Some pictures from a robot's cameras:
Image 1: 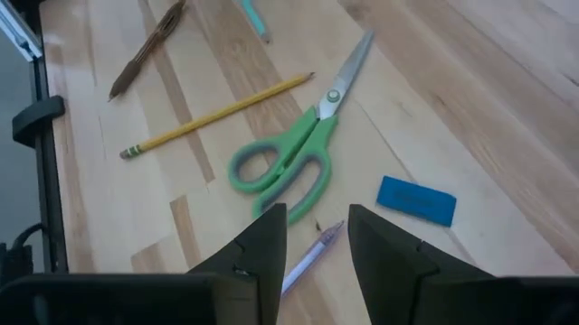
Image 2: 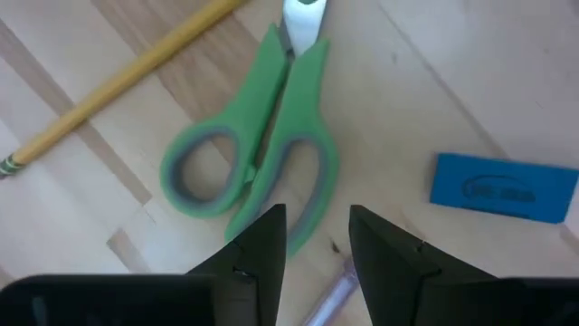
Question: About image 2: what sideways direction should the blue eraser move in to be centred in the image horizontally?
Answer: left

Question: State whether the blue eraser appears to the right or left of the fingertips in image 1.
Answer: right

